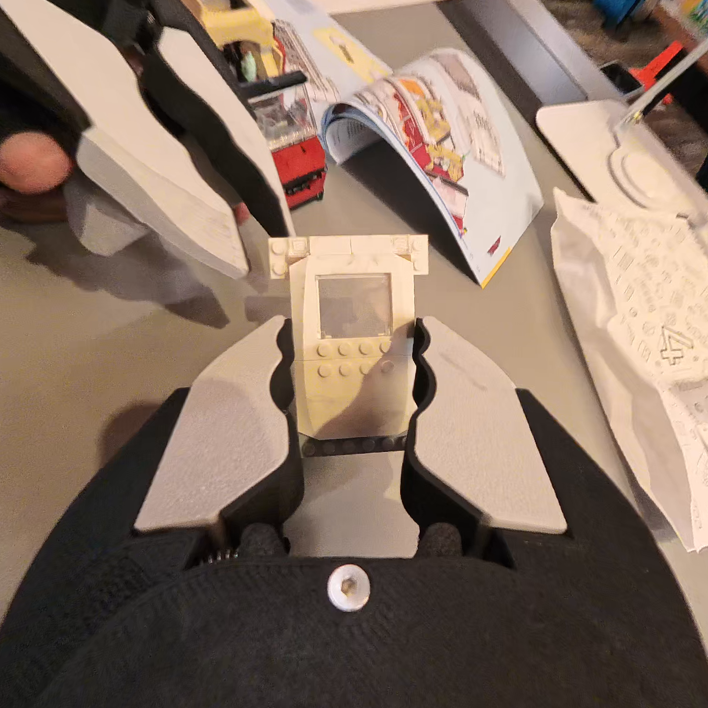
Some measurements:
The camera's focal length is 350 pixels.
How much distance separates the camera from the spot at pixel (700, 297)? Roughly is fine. 12 in
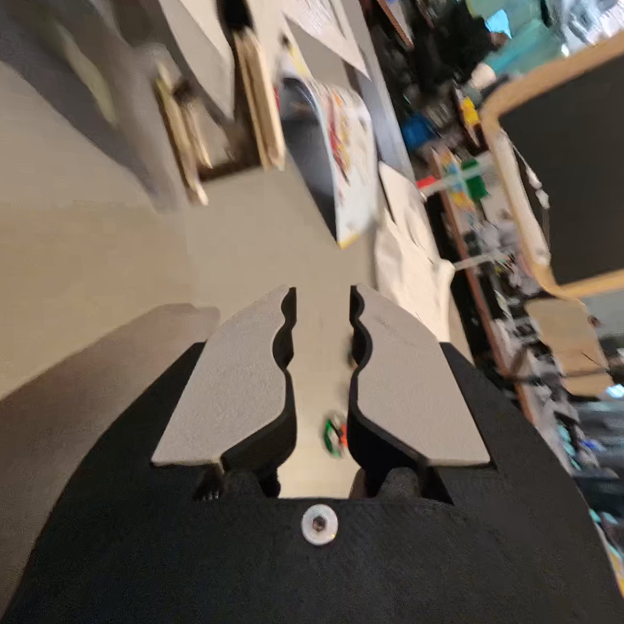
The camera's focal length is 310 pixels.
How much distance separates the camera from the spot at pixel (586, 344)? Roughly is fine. 59 in
